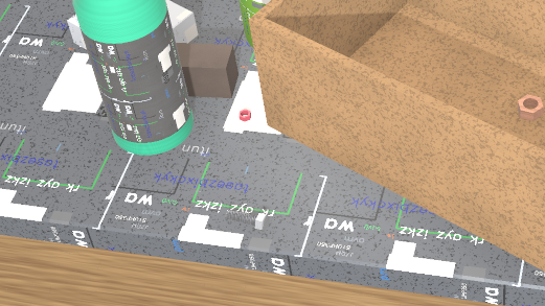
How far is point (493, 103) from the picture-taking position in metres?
1.048

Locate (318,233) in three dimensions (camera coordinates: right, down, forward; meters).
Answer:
(0.036, 0.063, 0.980)

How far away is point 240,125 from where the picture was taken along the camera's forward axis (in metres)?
1.071

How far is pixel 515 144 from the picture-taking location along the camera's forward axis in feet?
2.809

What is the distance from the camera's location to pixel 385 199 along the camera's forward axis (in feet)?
3.262

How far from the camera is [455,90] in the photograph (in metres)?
1.064

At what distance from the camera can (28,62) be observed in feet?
3.806

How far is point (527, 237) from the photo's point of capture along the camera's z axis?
2.998 ft

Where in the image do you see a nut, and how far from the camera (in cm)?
(530, 112), 102.2 cm

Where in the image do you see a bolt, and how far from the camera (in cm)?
[248,218], 98.7 cm

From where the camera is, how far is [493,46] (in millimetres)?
1096

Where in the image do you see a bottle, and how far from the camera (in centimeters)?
(130, 43), 96.9 centimeters
